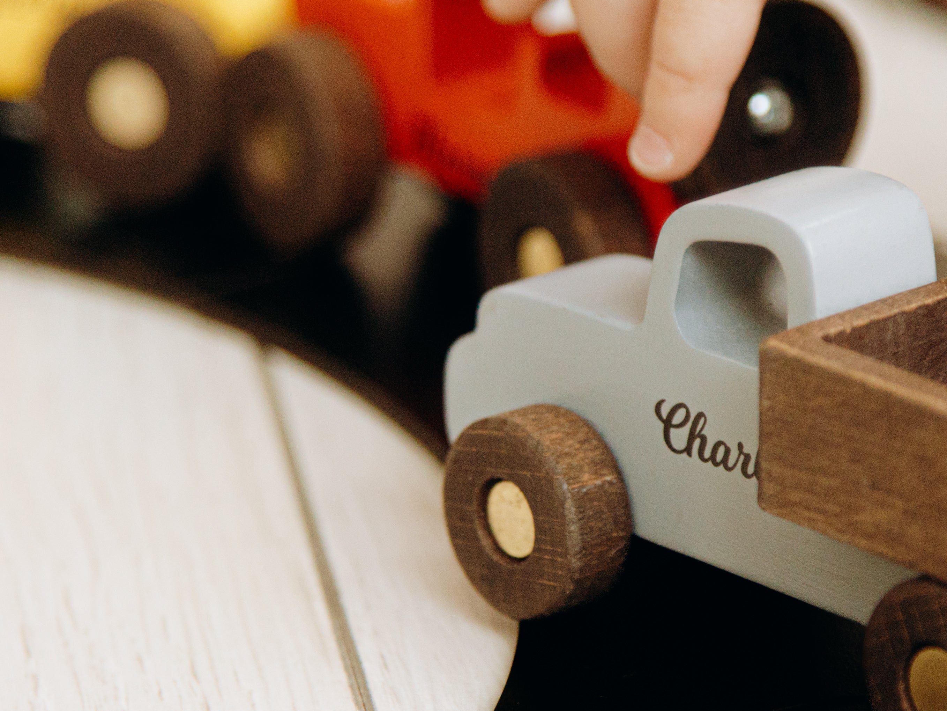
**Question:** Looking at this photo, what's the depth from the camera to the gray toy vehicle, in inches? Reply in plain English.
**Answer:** 13.1 inches or so.

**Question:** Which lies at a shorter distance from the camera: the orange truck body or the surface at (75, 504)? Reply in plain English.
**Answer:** The closer one is the surface at (75, 504).

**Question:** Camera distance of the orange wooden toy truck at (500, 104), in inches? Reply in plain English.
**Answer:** Estimated at 17.3 inches.

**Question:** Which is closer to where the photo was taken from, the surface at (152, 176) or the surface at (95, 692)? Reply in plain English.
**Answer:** I'd say the surface at (95, 692).

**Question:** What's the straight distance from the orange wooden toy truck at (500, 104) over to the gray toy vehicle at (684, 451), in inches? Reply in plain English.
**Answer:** It's about 4.8 inches.

